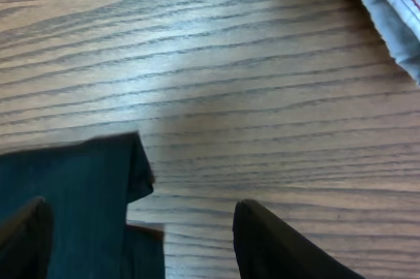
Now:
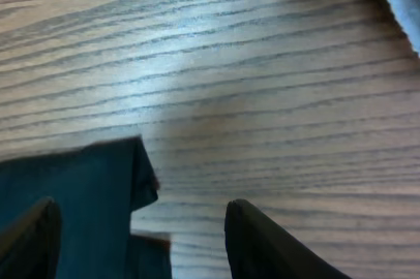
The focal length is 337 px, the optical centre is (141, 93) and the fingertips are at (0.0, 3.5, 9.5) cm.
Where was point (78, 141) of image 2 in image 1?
[77, 135]
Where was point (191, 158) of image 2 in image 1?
[185, 153]
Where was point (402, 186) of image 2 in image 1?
[380, 182]
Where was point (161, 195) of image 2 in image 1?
[156, 188]
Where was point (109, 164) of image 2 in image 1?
[107, 159]
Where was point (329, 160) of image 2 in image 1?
[313, 157]
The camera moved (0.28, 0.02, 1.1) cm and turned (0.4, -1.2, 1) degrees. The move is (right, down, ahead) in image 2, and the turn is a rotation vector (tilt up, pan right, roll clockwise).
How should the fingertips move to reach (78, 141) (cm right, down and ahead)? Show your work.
In image 1: (77, 135)
Lens distortion: small
Without the rotation = (77, 135) rotated by (-0.4, 1.2, -1) degrees = (85, 138)
Disparity in x = 85 − 78 = 7 px, too small to triangulate
Estimated depth ≈ 20.9 cm
Right of the camera = (x − centre x) × depth ÷ focal length = (78 − 141) × 20.9 ÷ 337 = -3.9 cm
Down from the camera = (y − centre y) × depth ÷ focal length = (141 − 93) × 20.9 ÷ 337 = 3.0 cm
From the fingertips = (right, down, depth) − fingertips = (-3.9, 3.0, 20.9) − (0.0, 3.5, 9.5) = (-3.9, -0.5, 11.4) cm
Would closing now pinch that exact spot? no
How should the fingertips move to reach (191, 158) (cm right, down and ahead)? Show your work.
In image 1: (185, 153)
Lens distortion: small
Without the rotation = (185, 153) rotated by (-0.4, 1.2, -1) degrees = (193, 155)
Disparity in y = 155 − 158 = -3 px, too small to triangulate
Estimated depth ≈ 19.9 cm
Right of the camera = (x − centre x) × depth ÷ focal length = (191 − 141) × 19.9 ÷ 337 = 3.0 cm
Down from the camera = (y − centre y) × depth ÷ focal length = (158 − 93) × 19.9 ÷ 337 = 3.8 cm
From the fingertips = (right, down, depth) − fingertips = (3.0, 3.8, 19.9) − (0.0, 3.5, 9.5) = (3.0, 0.3, 10.4) cm
Would closing now pinch that exact spot? no
